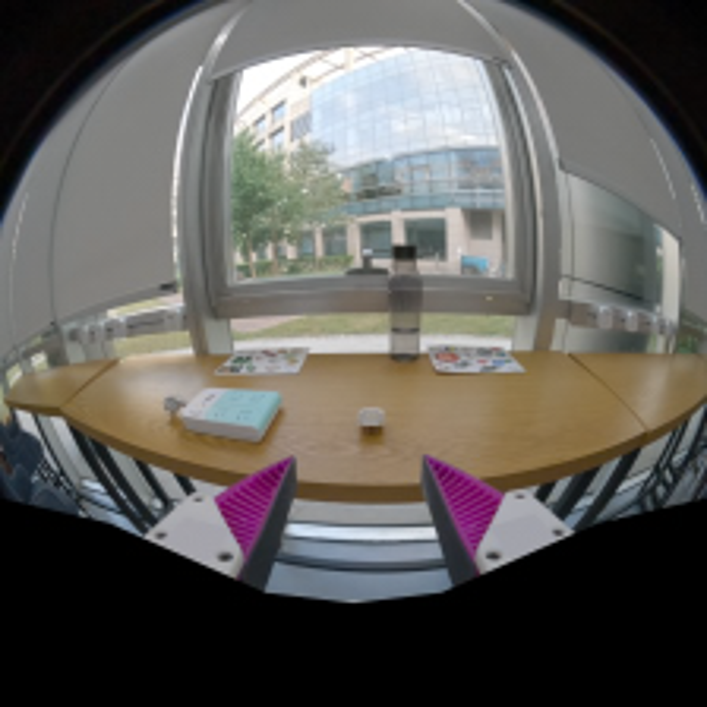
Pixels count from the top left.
When the spot at (531,440) and the spot at (209,219) are compared by distance to the camera, the closer is the spot at (531,440).
The spot at (503,415) lies at roughly 39.1 centimeters from the camera.
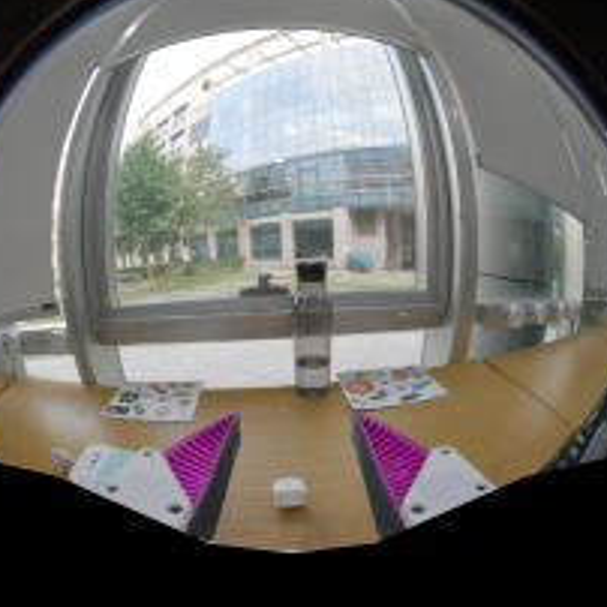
When the spot at (181,268) and the spot at (461,440) are compared by distance to the camera, the closer is the spot at (461,440).
The spot at (350,94) lies at roughly 53.4 centimeters from the camera.
